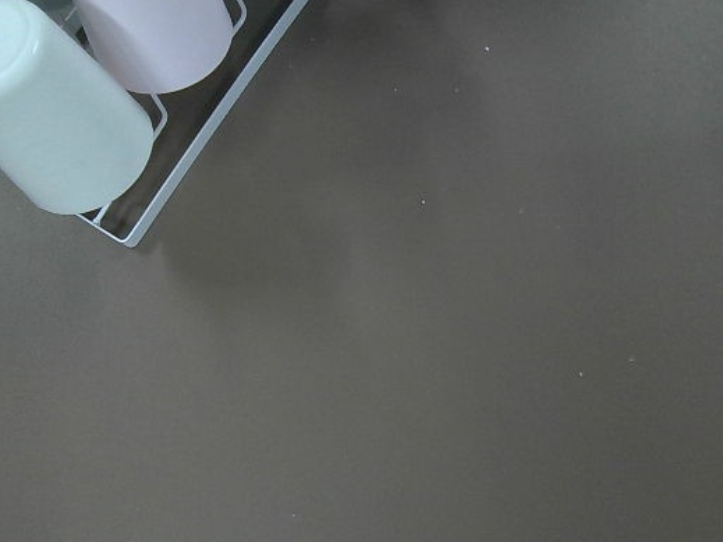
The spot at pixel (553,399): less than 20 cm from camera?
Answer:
no
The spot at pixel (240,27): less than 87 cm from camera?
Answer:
yes
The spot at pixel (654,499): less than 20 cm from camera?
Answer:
no
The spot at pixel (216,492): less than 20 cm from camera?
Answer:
no
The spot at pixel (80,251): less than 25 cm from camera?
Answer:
no
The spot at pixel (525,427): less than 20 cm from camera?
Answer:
no
